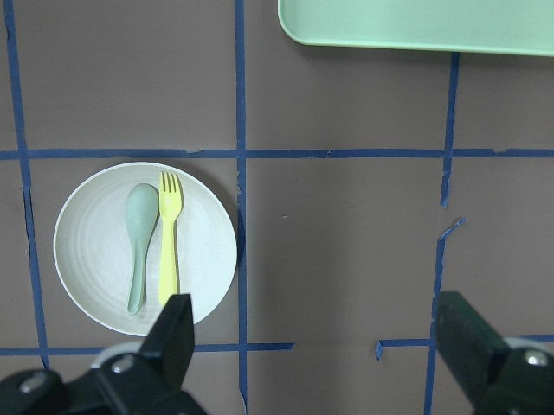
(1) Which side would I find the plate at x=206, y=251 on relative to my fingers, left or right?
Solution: left
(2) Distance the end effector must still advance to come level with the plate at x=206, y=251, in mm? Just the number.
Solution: 297
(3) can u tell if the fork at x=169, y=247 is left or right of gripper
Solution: left
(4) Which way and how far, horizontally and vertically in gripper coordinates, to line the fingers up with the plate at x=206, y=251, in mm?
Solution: left: 108; down: 77
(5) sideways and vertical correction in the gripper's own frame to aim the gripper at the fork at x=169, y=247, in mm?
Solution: left: 146; down: 68
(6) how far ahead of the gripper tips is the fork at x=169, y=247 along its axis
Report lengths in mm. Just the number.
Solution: 282
